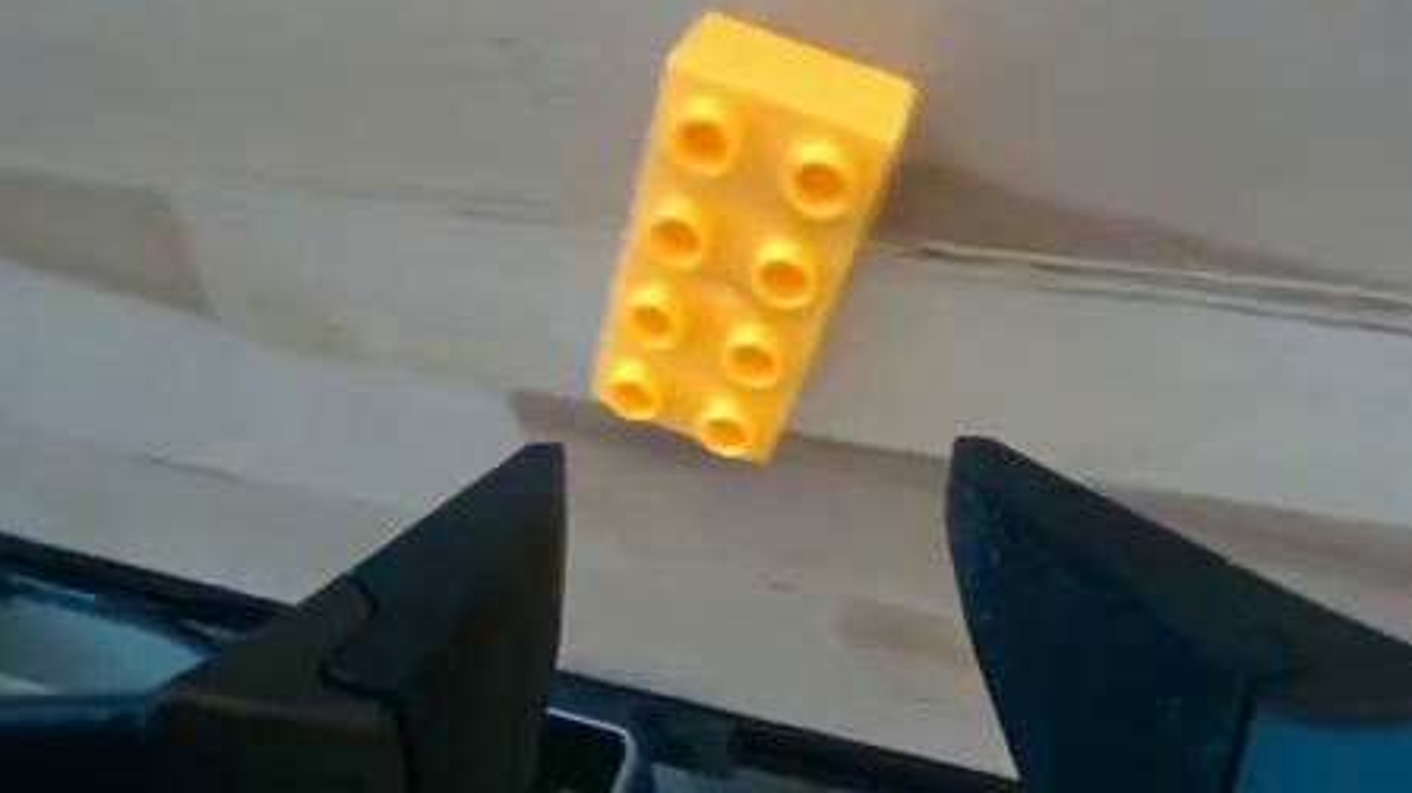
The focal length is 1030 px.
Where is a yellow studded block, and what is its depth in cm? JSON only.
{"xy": [781, 118], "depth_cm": 13.7}
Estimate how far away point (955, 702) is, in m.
0.23
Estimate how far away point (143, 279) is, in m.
0.23
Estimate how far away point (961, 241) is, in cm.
16.3
